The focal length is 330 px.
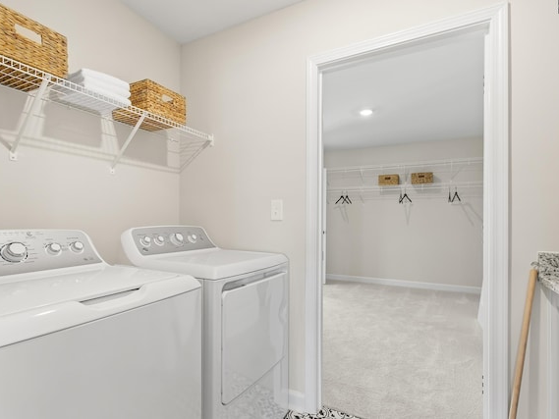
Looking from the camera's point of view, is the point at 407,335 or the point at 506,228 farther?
the point at 407,335

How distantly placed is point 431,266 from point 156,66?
464 cm

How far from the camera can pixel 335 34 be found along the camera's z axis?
184 cm

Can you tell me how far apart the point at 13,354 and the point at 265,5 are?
6.76ft

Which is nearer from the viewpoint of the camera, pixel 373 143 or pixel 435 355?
pixel 435 355

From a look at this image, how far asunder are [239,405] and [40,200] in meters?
1.33

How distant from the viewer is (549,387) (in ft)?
4.41

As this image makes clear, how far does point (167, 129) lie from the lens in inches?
81.9

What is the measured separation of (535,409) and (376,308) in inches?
103

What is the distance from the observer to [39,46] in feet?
4.21

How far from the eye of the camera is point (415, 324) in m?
3.42

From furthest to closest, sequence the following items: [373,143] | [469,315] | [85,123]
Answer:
[373,143] > [469,315] > [85,123]

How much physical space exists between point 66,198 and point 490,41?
7.05ft

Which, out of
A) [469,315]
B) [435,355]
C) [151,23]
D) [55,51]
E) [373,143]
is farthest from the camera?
[373,143]

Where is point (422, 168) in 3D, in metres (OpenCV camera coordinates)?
(2.21, -0.64, 5.13)

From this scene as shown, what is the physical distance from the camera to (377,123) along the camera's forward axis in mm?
4210

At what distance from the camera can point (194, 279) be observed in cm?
125

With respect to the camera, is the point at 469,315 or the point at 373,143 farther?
the point at 373,143

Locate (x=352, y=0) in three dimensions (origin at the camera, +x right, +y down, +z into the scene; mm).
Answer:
(394, -1137, 1796)

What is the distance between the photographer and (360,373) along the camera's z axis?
233cm

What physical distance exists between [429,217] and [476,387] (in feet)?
10.6

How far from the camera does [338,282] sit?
5.65 m

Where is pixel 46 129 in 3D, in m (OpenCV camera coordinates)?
(-1.14, -0.39, 1.57)
